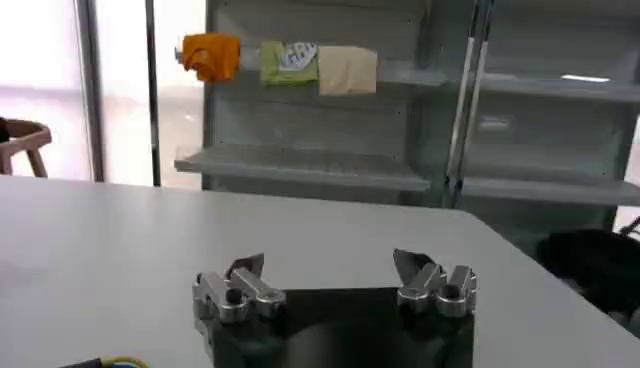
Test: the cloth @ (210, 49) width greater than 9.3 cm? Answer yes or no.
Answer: yes
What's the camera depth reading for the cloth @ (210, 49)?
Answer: 105.9 cm
